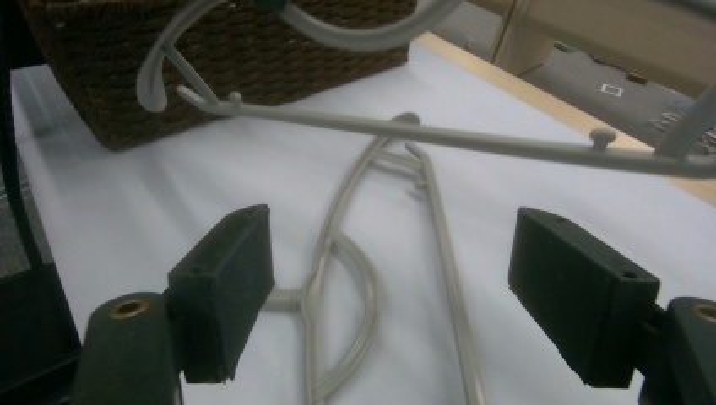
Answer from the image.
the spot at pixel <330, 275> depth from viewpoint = 26 cm
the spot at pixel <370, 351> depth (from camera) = 23 cm
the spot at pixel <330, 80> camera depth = 43 cm
